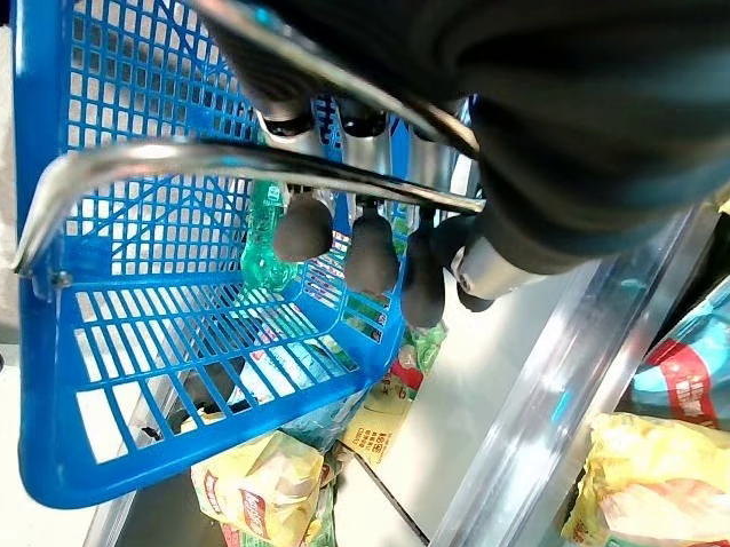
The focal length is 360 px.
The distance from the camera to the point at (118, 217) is 0.342m.
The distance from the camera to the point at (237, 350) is 0.310m.
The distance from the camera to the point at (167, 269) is 0.378m.
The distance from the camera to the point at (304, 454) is 0.594m.
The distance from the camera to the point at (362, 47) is 0.065m.
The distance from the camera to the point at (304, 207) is 0.121m.
